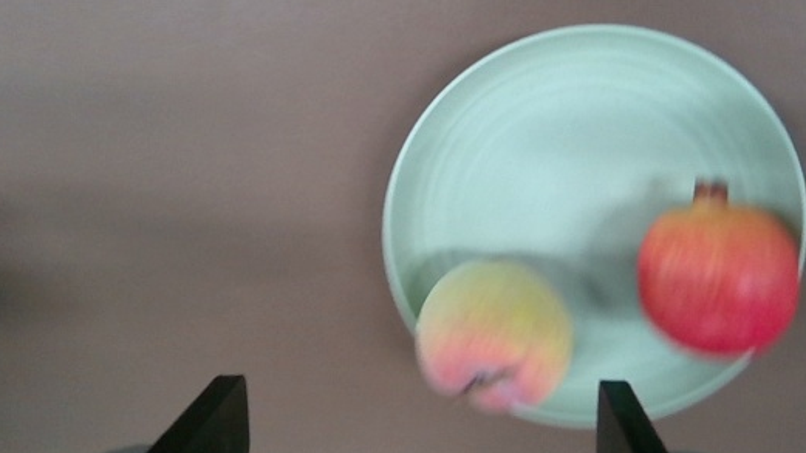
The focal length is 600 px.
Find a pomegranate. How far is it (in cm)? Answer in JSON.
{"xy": [717, 269], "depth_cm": 27.3}
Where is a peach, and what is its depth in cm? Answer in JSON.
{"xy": [492, 326], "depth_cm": 28.9}
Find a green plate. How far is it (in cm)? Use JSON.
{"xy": [548, 156], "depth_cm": 33.6}
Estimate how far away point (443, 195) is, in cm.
34.2
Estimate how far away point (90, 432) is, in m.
0.41
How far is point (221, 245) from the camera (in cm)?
37.2
